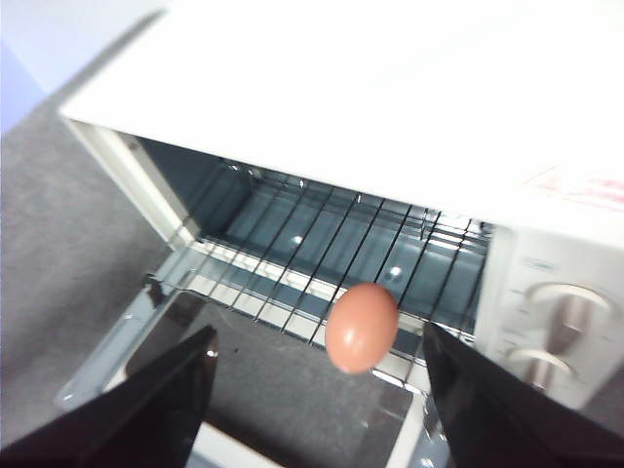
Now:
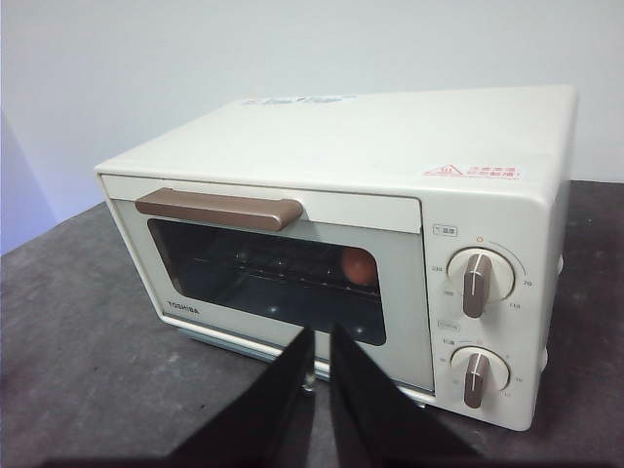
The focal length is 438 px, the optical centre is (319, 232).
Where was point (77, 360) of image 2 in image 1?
[96, 292]
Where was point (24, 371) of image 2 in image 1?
[45, 306]
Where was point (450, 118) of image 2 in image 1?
[542, 48]
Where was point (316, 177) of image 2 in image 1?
[364, 176]
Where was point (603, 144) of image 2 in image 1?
out of view
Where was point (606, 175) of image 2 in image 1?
out of view
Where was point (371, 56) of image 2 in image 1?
out of view
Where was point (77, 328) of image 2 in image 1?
[88, 252]
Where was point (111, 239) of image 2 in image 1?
hidden
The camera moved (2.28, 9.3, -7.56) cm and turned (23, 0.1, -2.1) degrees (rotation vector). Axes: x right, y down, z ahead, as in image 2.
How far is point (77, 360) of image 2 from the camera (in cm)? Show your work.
Match in image 1: (96, 292)
Lens distortion: small
Corrected for the turn = (96, 292) rotated by (-23, -0.1, 2.1) degrees = (56, 483)
Parallax in y = 483 - 360 = 123 px
Pixels from centre = 483 - 232 = 251 px
Depth = (focal length × move down - pixels from centre × move ahead) / parallax = (438 × 9.3 - 251 × (-7.56)) / 123 = (4073.4 - (-1897.56)) / 123 = 5970.96 / 123 = 48.5 cm
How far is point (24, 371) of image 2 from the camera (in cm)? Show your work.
Match in image 1: (45, 306)
Lens distortion: small
Corrected for the turn = (45, 306) rotated by (-23, -0.1, 2.1) degrees = (-8, 499)
Parallax in y = 499 - 371 = 128 px
Pixels from centre = 499 - 232 = 267 px
Depth = (focal length × move down - pixels from centre × move ahead) / parallax = (438 × 9.3 - 267 × (-7.56)) / 128 = (4073.4 - (-2018.52)) / 128 = 6091.92 / 128 = 47.6 cm
